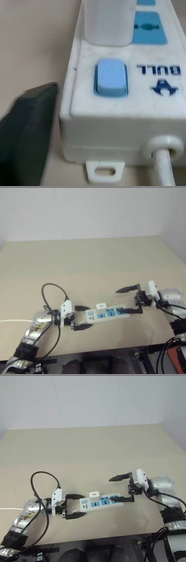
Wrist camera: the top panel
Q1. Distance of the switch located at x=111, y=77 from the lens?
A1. 9.6 centimeters.

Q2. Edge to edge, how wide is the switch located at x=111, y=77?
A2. 1.3 centimeters.

